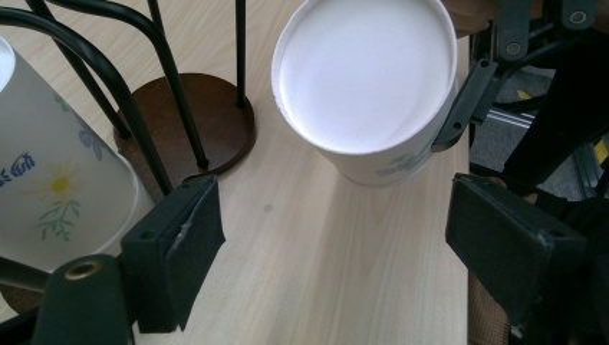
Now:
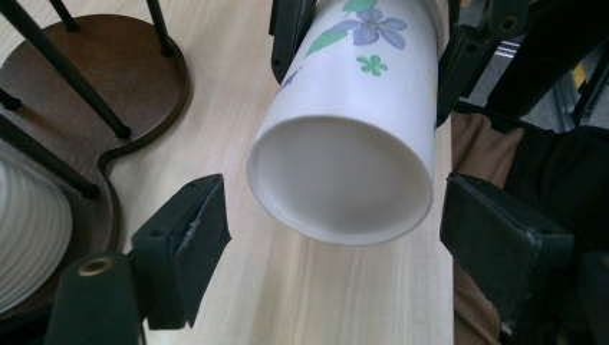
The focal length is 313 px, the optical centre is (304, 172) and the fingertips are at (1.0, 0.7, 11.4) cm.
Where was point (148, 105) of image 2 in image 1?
[223, 144]
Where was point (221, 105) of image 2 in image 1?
[278, 149]
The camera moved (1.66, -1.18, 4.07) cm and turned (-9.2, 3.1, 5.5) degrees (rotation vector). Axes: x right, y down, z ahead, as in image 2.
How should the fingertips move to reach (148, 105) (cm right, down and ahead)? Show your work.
In image 1: (223, 144)
Lens distortion: small
Without the rotation = (223, 144) rotated by (9.2, -3.1, -5.5) degrees = (197, 101)
Shift in x = 197 − 148 = 49 px
Pixels from centre = 197 − 304 = -107 px
Depth = (focal length × move right − pixels from centre × move ahead) ÷ shift = (313 × 1.66 − (-107) × 4.07) ÷ 49 = (519.58 − (-435.49)) ÷ 49 = 955.07 ÷ 49 = 19.5 cm
Right of the camera = (x − centre x) × depth ÷ focal length = (148 − 304) × 19.5 ÷ 313 = -9.7 cm
Down from the camera = (y − centre y) × depth ÷ focal length = (105 − 172) × 19.5 ÷ 313 = -4.2 cm
From the fingertips = (right, down, depth) − fingertips = (-9.7, -4.2, 19.5) − (1.0, 0.7, 11.4) = (-10.7, -4.9, 8.1) cm
Would closing now pinch that exact spot? no
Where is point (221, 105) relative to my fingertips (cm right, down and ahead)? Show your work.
In image 1: (278, 149)
Lens distortion: small
Without the rotation = (278, 149) rotated by (9.2, -3.1, -5.5) degrees = (255, 101)
Shift in x = 255 − 221 = 34 px
Pixels from centre = 255 − 304 = -49 px
Depth = (focal length × move right − pixels from centre × move ahead) ÷ shift = (313 × 1.66 − (-49) × 4.07) ÷ 34 = (519.58 − (-199.43)) ÷ 34 = 719.01 ÷ 34 = 21.1 cm
Right of the camera = (x − centre x) × depth ÷ focal length = (221 − 304) × 21.1 ÷ 313 = -5.6 cm
Down from the camera = (y − centre y) × depth ÷ focal length = (105 − 172) × 21.1 ÷ 313 = -4.5 cm
From the fingertips = (right, down, depth) − fingertips = (-5.6, -4.5, 21.1) − (1.0, 0.7, 11.4) = (-6.6, -5.2, 9.7) cm
Would closing now pinch that exact spot? no
